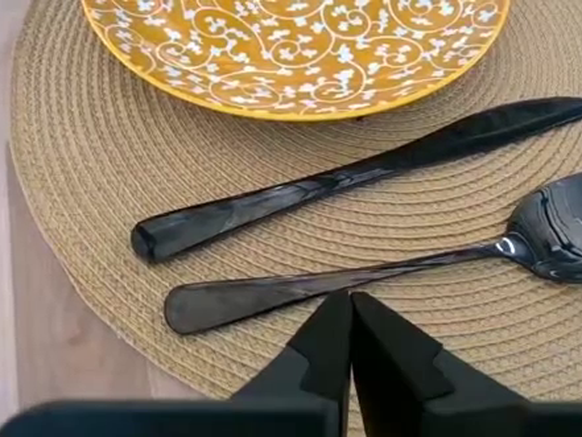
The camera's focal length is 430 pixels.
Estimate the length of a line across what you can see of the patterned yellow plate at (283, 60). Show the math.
Real size ≈ 14.8 cm
Edge pixels: (120, 60), (477, 60)
Size in the image = 477 - 120 = 357 px
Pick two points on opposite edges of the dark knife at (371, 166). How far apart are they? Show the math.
Real size ≈ 20.4 cm
Edge pixels: (132, 247), (580, 97)
Size in the image = sqrt((580 - 132)^2 + (247 - 97)^2) = 472 px
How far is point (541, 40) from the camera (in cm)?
21.2
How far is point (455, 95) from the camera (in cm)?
19.8
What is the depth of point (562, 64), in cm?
20.7
